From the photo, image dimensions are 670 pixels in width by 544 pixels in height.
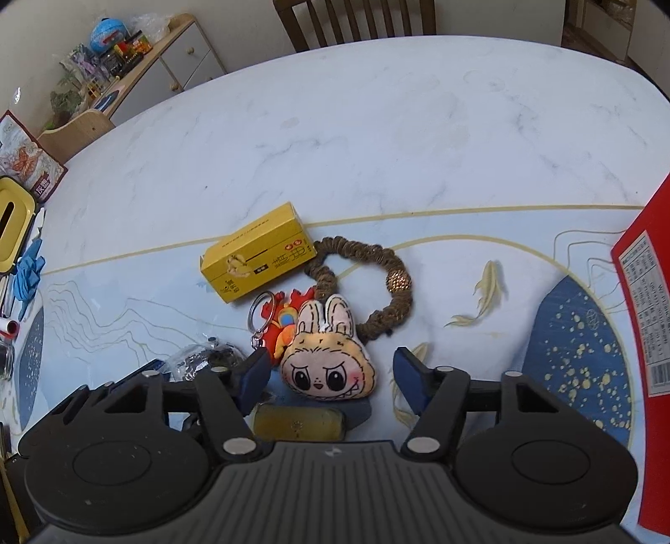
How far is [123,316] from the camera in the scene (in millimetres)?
240

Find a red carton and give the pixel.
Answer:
[645,301]

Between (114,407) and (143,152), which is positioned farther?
(143,152)

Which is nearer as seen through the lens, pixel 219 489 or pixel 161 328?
pixel 219 489

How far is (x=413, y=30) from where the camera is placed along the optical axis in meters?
0.703

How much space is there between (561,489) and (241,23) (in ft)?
3.870

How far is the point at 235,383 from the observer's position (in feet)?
0.319

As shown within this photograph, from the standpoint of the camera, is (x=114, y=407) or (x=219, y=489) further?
(x=114, y=407)

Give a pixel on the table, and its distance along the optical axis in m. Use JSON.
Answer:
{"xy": [377, 138], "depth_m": 0.244}

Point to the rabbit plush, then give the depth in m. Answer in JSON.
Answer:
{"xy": [329, 356], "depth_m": 0.153}

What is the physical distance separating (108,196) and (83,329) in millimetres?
191

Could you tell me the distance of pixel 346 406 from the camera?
0.163 m

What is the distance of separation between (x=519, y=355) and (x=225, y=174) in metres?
0.281

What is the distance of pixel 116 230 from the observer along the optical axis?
0.298 metres

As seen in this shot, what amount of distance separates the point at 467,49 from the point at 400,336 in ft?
1.154

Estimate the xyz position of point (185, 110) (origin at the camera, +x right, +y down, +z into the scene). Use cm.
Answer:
(-21.0, -24.2, 36.7)

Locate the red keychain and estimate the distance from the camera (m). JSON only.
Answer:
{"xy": [279, 327], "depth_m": 0.184}

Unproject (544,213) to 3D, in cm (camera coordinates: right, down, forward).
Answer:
(14.9, -4.7, 18.0)

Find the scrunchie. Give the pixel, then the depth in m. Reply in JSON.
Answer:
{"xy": [377, 289], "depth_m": 0.190}

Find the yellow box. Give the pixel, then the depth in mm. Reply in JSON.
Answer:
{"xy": [258, 252], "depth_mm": 186}

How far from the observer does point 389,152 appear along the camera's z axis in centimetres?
23.4

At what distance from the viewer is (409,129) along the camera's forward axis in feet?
0.787

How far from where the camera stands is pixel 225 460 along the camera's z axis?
0.171ft
